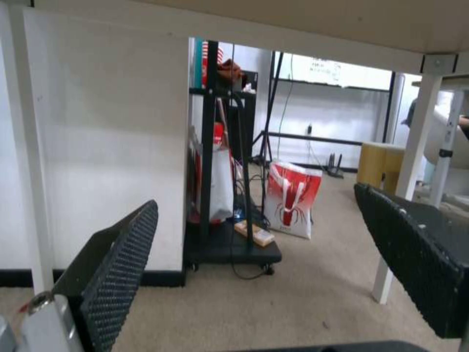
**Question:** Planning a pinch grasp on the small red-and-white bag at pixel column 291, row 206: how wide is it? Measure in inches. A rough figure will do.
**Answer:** Roughly 10 inches

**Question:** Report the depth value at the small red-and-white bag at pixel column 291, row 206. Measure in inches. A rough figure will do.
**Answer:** Roughly 52 inches

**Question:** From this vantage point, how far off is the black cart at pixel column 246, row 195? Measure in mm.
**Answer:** Roughly 999 millimetres

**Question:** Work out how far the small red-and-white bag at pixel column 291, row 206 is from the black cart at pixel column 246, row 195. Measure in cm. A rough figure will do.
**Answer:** Roughly 43 centimetres

